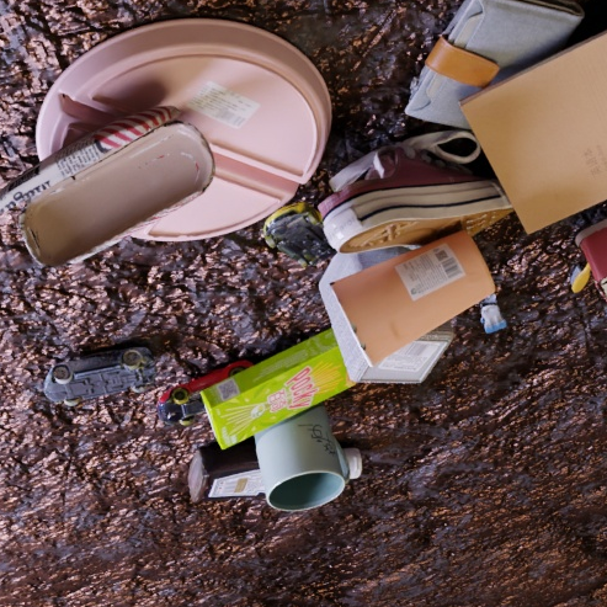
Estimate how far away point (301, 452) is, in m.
1.164
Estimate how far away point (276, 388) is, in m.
1.128
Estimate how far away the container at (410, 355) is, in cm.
104.3
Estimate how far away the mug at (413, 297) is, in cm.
93.8
